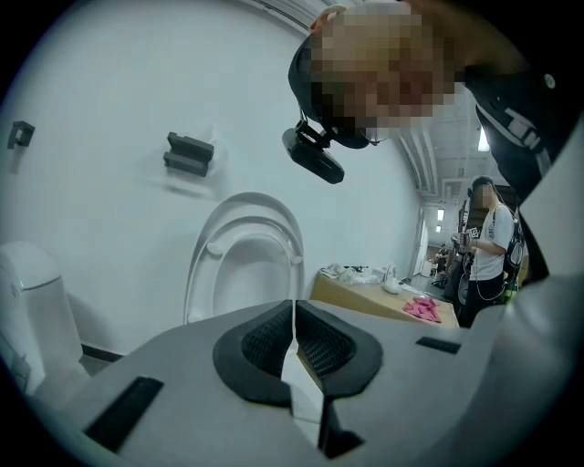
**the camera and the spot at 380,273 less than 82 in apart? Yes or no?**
Yes

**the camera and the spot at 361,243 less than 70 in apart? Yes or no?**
Yes

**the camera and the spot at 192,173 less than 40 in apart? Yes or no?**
Yes

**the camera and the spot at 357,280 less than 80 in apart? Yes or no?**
Yes

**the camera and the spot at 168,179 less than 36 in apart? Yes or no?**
Yes

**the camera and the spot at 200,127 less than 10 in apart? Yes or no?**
No

